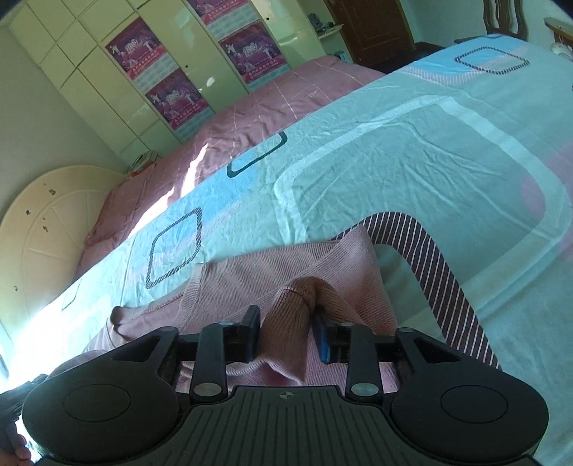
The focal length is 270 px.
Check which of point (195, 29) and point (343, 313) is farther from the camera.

Point (195, 29).

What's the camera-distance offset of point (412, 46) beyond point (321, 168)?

1.83 metres.

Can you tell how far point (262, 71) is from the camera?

1.86 metres.

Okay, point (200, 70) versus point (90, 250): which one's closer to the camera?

Point (90, 250).

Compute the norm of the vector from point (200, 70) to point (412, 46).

2.27 metres.

